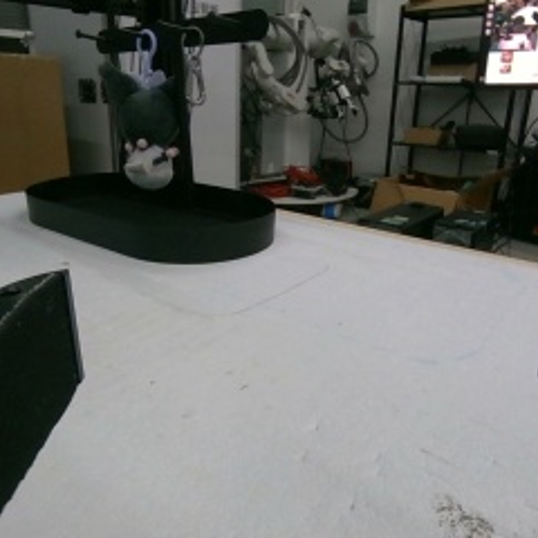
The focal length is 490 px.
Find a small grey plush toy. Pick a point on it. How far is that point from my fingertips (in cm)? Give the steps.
Where the fingertips would meet: at (296, 305), depth ≈ 11.2 cm
Small grey plush toy: at (144, 99), depth ≈ 48.4 cm
Ahead = object depth − fingertip depth = 48.4 − 11.2 = 37.2 cm
Right of the fingertips ≈ -12.1 cm
Down from the fingertips ≈ -17.8 cm
Distance = √(ahead² + right² + down²) = √(37.2² + (-12.1)² + (-17.8)²) = 43.0 cm
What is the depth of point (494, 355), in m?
0.263
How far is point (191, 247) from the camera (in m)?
0.389
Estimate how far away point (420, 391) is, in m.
0.233
